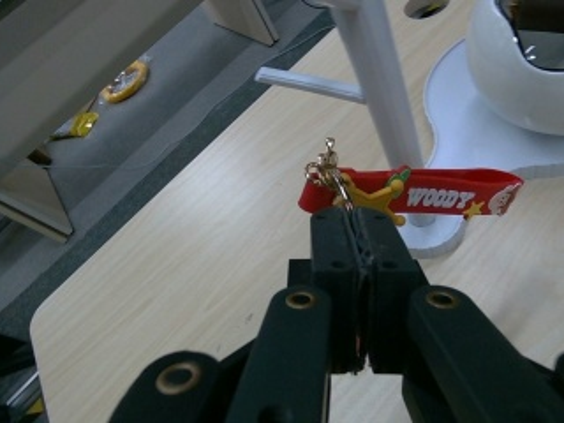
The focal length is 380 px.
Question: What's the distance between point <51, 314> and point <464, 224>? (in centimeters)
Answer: About 39.0 centimeters.

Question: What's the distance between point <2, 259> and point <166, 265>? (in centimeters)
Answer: About 186.0 centimeters.

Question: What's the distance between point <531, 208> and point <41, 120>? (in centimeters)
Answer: About 145.0 centimeters.

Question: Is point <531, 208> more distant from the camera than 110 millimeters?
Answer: yes

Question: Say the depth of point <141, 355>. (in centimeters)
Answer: The depth is 32.1 centimeters.

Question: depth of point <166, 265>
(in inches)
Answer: The camera is 14.1 inches from point <166, 265>.

